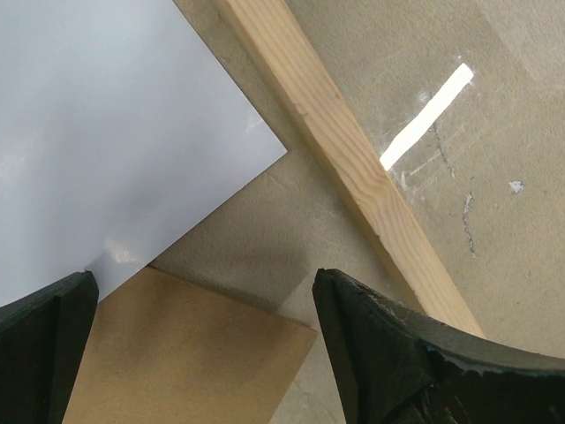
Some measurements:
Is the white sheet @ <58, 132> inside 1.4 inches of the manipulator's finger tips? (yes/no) No
